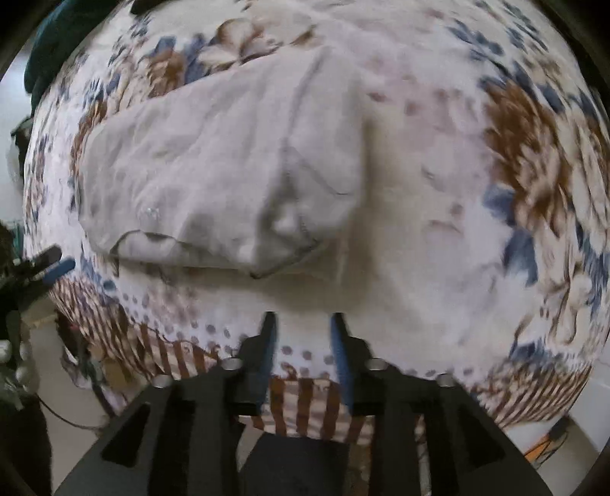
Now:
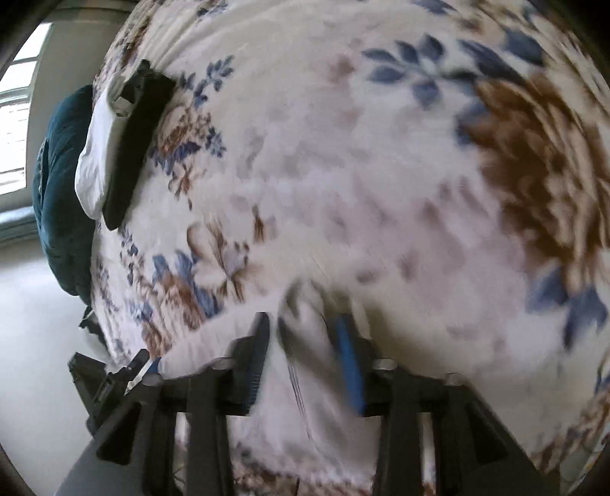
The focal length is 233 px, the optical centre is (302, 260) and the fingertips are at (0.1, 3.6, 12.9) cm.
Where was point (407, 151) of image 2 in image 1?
[445, 64]
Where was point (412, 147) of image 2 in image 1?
[449, 65]
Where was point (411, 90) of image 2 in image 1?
[469, 49]
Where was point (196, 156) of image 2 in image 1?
out of view
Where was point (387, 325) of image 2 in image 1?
[378, 137]
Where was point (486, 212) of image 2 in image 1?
[477, 122]
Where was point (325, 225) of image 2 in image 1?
[365, 57]
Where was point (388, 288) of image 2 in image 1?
[391, 111]
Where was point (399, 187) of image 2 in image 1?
[429, 72]
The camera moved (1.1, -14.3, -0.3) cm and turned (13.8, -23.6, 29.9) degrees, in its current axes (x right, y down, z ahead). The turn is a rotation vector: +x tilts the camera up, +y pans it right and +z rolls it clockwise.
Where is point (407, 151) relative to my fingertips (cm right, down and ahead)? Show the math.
Match in image 1: (445, 64)
Lens distortion: too large to triangulate
Estimated depth ≈ 13.6 cm
Right of the camera ≈ 7.3 cm
Down from the camera ≈ -7.5 cm
Offset = (right, down, depth) - fingertips = (7.3, -7.5, 13.6) - (0.1, 3.6, 12.9) = (7.2, -11.1, 0.7) cm
Between the fingers? no
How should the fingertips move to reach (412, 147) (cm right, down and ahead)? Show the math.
Match in image 1: (449, 65)
Lens distortion: too large to triangulate
Estimated depth ≈ 13.4 cm
Right of the camera ≈ 7.6 cm
Down from the camera ≈ -7.8 cm
Offset = (right, down, depth) - fingertips = (7.6, -7.8, 13.4) - (0.1, 3.6, 12.9) = (7.5, -11.4, 0.5) cm
Between the fingers? no
